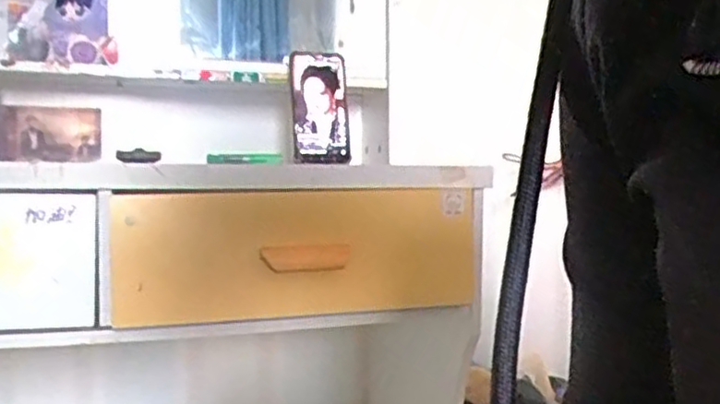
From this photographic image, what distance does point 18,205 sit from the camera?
64.9 centimetres

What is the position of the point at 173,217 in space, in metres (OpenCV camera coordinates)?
(-0.180, 0.015, 0.679)

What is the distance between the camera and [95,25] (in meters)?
0.904

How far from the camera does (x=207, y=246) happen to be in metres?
0.686

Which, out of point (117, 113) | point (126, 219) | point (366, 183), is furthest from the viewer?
point (117, 113)

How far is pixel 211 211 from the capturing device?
2.266ft

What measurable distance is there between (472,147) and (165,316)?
0.586 m

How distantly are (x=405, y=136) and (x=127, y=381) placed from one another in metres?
0.546

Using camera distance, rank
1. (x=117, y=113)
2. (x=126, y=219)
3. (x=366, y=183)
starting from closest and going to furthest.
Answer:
(x=126, y=219) → (x=366, y=183) → (x=117, y=113)

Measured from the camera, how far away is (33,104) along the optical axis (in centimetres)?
96.0

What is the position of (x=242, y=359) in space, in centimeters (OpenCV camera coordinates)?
(-18.1, 24.2, 108.6)

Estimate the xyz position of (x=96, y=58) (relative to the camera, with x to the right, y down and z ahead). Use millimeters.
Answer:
(-343, -187, 919)

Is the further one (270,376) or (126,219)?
(270,376)

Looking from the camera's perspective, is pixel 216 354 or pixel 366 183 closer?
pixel 366 183

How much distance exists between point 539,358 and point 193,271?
2.123 ft

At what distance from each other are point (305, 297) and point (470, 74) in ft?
1.792

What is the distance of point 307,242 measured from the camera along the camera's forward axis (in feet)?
2.288

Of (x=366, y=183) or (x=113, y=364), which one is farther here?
(x=113, y=364)

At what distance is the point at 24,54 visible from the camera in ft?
3.086

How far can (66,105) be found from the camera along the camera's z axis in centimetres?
99.8

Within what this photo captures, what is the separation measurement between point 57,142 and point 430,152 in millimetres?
534

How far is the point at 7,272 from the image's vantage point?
0.642m

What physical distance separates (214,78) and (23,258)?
0.364 metres
